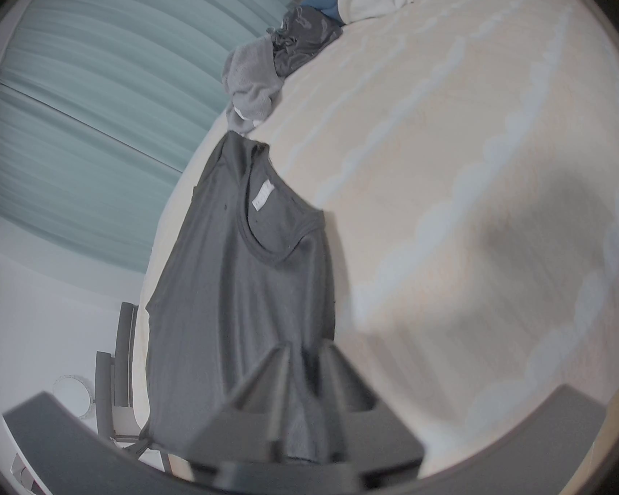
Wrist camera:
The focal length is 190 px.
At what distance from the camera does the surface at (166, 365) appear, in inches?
10.1 inches
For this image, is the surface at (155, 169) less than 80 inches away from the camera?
Yes
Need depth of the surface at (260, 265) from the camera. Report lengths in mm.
161 millimetres
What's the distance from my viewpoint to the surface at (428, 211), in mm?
88 millimetres
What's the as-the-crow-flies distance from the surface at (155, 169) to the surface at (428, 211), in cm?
176.6 centimetres
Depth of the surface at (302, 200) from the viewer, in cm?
15.2 centimetres
